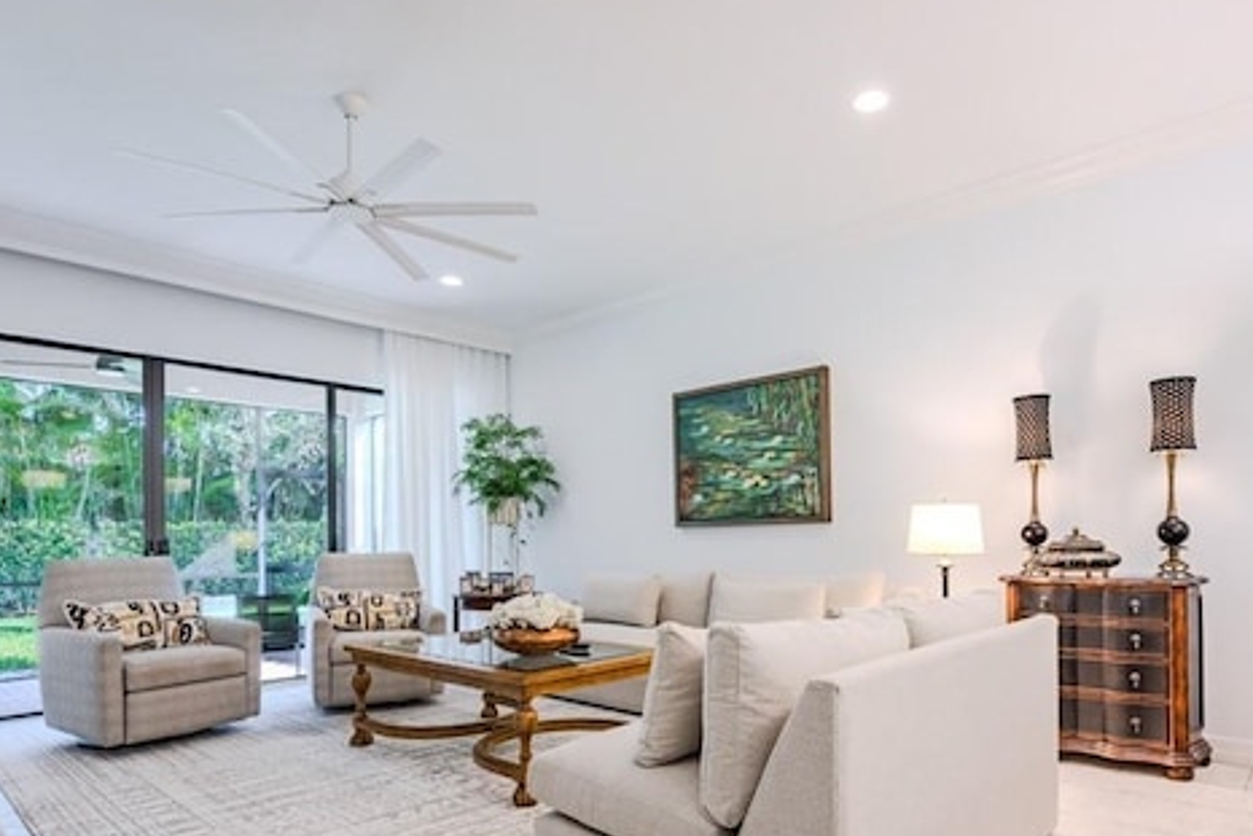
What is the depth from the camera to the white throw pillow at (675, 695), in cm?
191.8
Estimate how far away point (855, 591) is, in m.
4.160
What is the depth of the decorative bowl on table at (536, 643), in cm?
335.0
